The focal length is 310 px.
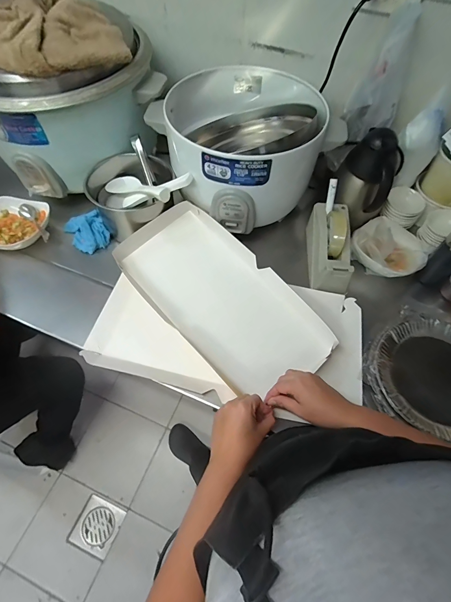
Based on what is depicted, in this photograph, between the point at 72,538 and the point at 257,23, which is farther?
the point at 72,538

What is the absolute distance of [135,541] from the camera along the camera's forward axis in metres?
1.116

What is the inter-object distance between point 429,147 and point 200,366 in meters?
0.699

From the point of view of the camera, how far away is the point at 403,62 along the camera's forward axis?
614mm

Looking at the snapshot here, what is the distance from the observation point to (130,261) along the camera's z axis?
694mm

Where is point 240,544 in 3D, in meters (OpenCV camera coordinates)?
(0.010, 0.167, 0.211)

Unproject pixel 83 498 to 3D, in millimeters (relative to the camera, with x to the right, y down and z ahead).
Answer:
(-546, 758, 1183)

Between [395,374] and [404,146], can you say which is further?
[404,146]

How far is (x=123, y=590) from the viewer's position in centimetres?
105.3

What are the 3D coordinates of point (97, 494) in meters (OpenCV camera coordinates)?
(-0.493, 0.746, 1.188)

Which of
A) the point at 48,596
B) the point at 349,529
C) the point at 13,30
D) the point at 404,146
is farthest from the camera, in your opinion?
the point at 48,596

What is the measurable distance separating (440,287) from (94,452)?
1310mm

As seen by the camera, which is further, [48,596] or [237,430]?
[48,596]

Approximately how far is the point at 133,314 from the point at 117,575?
3.451 feet

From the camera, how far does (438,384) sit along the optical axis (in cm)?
55.6

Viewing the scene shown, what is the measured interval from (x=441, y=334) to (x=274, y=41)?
2.464 ft

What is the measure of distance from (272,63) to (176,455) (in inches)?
52.76

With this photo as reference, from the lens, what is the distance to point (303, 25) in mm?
673

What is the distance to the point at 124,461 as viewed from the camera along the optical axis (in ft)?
4.068

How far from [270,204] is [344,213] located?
0.561 feet

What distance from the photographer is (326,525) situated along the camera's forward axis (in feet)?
0.665

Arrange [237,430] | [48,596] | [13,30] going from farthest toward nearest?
[48,596] > [13,30] > [237,430]

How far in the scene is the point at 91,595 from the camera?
3.425 ft
